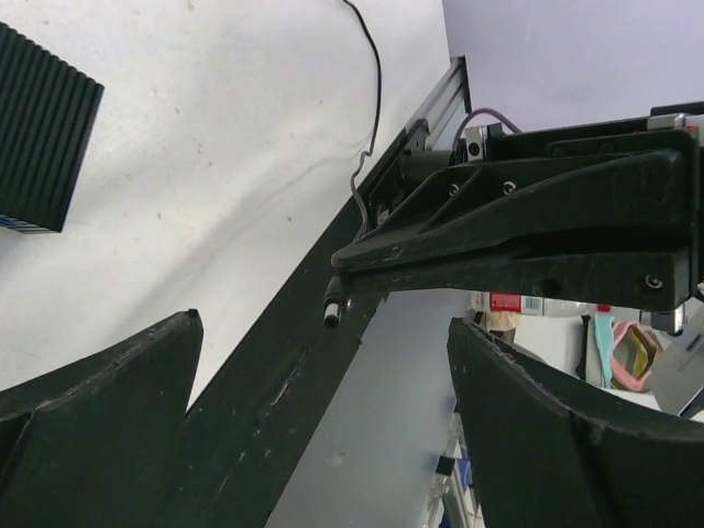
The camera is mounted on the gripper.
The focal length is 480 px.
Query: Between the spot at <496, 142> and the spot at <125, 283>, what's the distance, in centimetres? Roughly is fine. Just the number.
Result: 19
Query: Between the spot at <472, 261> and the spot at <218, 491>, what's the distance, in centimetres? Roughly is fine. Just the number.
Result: 24
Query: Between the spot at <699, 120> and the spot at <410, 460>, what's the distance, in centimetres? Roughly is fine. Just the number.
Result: 58
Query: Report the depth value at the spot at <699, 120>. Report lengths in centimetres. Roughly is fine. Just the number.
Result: 16
